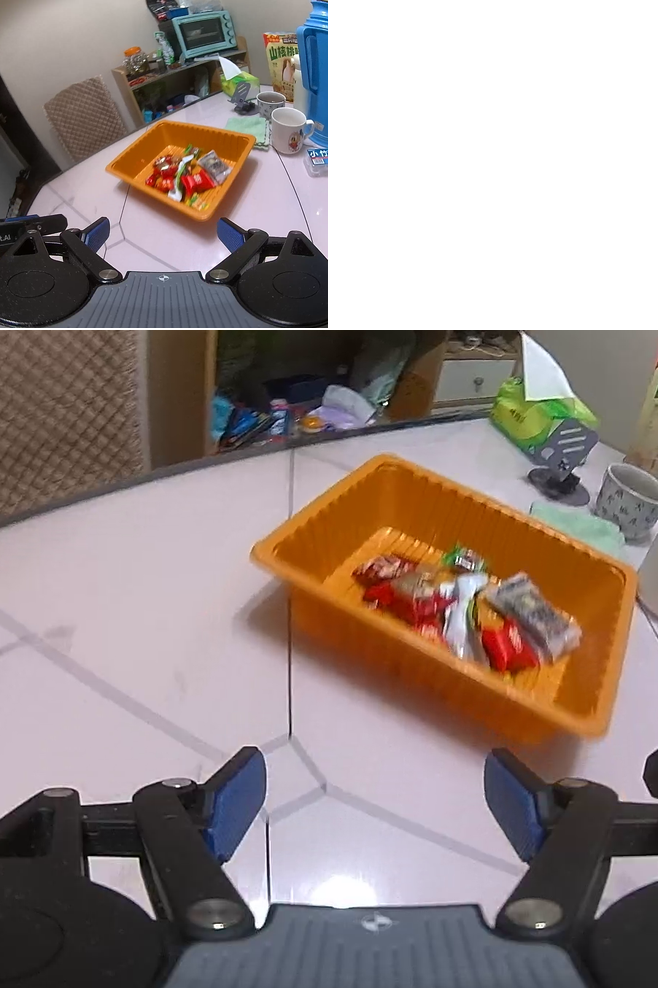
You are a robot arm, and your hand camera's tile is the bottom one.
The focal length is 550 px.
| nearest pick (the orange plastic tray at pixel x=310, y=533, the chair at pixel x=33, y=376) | The orange plastic tray. |
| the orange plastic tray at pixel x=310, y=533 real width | 27.8 centimeters. |
